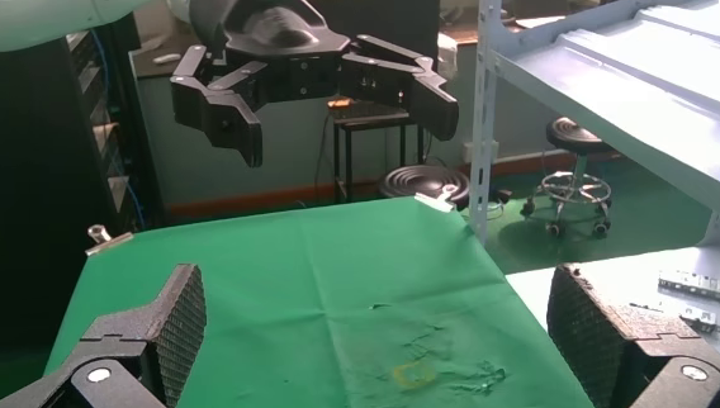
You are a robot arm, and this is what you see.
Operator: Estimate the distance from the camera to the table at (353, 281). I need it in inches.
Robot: 27.5
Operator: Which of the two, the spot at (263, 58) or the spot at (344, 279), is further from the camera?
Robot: spot at (344, 279)
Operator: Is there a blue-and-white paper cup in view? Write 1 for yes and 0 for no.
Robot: 0
